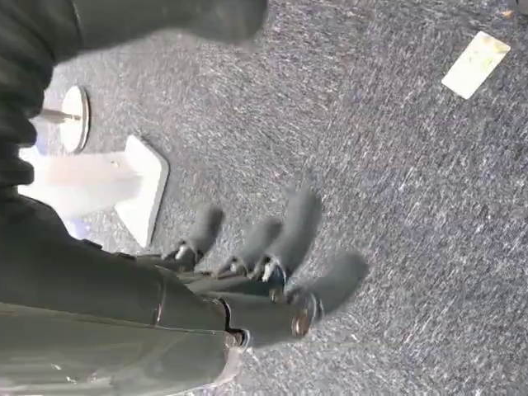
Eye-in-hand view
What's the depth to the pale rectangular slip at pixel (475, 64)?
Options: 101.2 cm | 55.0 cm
55.0 cm
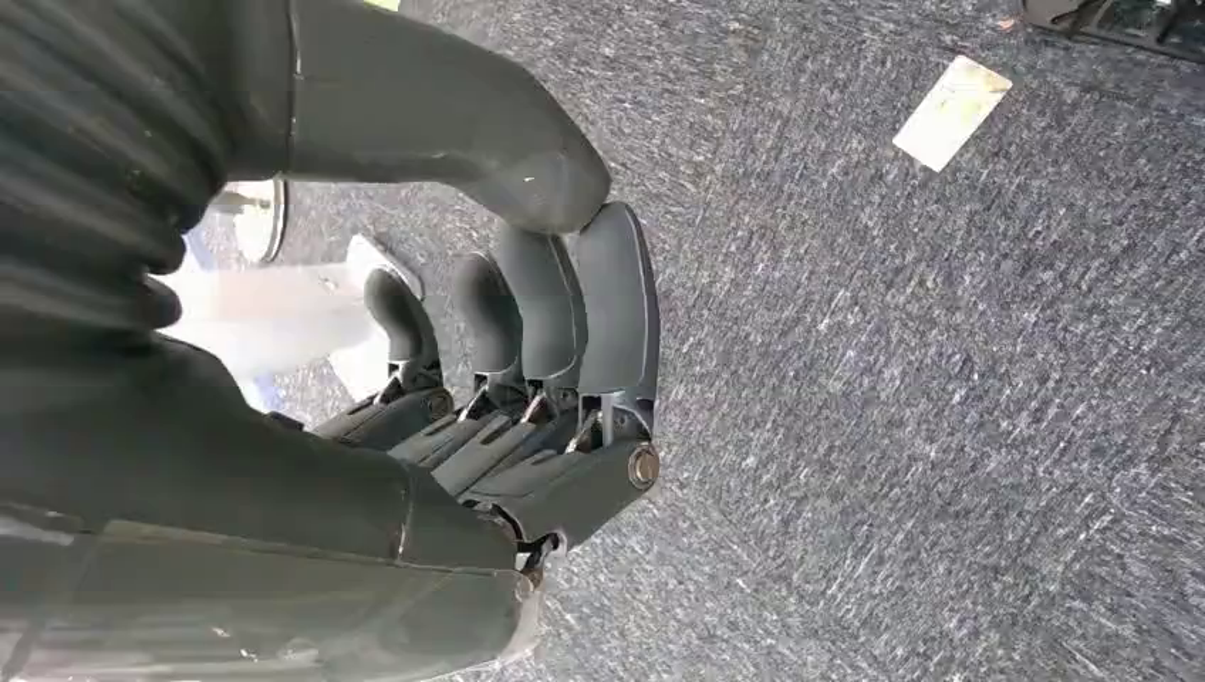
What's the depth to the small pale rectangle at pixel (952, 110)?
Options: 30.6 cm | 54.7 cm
54.7 cm
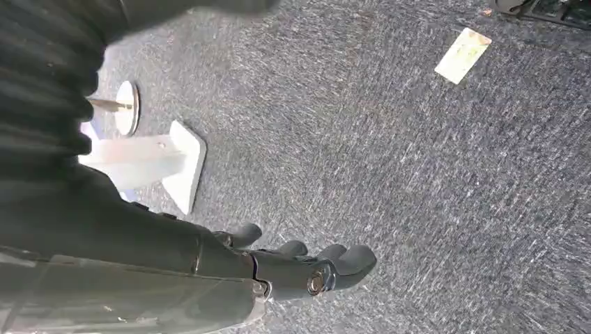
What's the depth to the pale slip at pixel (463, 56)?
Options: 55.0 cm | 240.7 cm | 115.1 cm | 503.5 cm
55.0 cm
